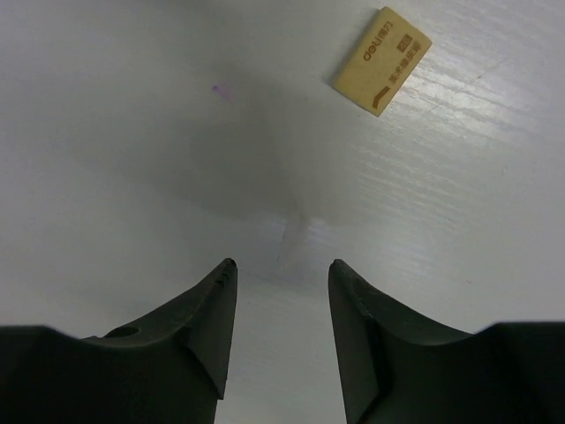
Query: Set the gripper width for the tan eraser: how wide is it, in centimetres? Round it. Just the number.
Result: 2
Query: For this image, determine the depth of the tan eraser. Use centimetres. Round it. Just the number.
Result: 13
